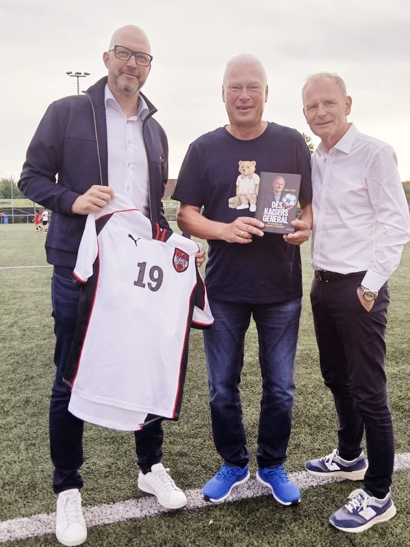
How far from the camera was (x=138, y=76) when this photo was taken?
2.25 metres

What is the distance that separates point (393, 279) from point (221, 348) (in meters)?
7.63

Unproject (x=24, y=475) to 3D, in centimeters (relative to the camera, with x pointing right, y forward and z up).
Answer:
(-102, 274, -114)

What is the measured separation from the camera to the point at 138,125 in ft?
7.64

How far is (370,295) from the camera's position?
209cm

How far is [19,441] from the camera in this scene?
3170mm

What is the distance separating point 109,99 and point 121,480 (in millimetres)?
2039

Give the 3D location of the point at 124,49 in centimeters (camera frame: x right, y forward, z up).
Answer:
(-37, 218, 105)

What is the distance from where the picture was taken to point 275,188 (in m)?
2.16

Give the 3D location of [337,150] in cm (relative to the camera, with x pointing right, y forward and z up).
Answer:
(64, 223, 59)

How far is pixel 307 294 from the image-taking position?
26.7 ft

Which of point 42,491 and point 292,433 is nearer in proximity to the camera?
point 42,491

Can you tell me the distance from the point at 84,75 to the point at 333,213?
34.9 m

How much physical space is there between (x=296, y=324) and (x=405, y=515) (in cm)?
105

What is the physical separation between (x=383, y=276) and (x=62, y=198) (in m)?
1.47

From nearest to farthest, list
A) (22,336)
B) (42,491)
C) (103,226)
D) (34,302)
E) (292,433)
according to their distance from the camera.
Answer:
1. (103,226)
2. (42,491)
3. (292,433)
4. (22,336)
5. (34,302)

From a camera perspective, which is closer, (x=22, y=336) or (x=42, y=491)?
(x=42, y=491)

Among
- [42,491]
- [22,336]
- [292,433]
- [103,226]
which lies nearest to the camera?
[103,226]

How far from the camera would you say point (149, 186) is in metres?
2.33

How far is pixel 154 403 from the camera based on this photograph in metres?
2.18

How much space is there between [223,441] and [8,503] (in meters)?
1.13

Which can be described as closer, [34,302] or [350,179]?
[350,179]

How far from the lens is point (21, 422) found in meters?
3.46
